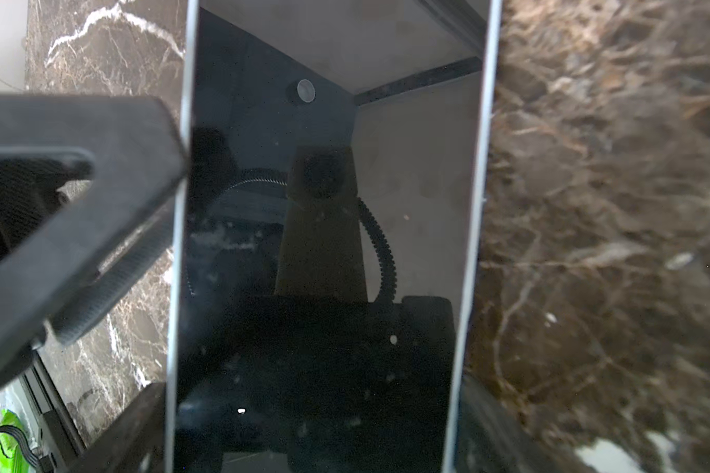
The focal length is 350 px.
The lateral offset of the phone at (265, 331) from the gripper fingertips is 1.0 cm left.
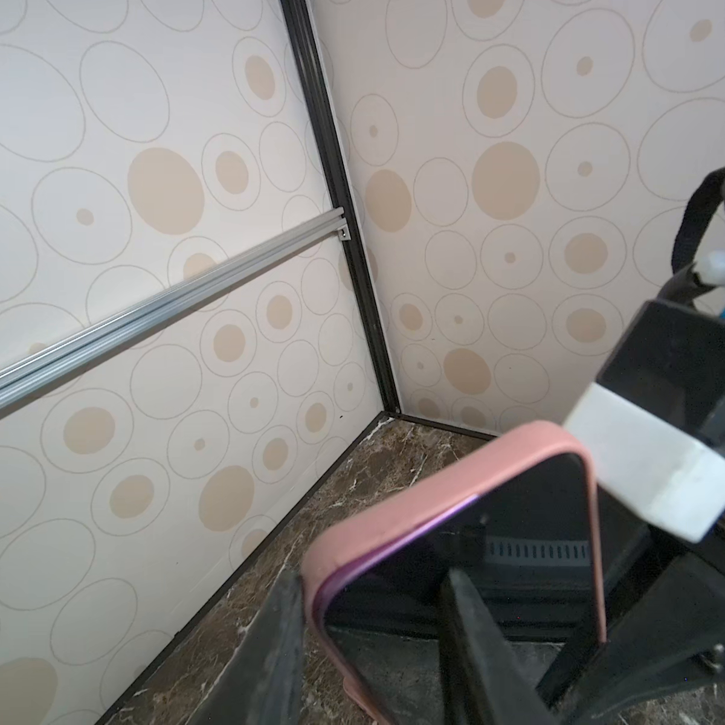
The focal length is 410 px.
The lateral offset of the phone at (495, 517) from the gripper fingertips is 2.8 cm right.
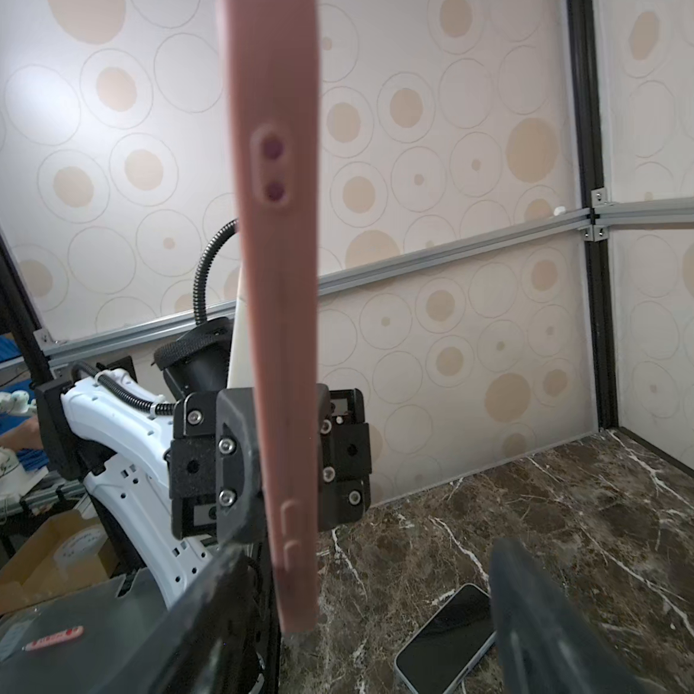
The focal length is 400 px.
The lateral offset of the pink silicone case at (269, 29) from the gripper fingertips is 1.0 cm left.
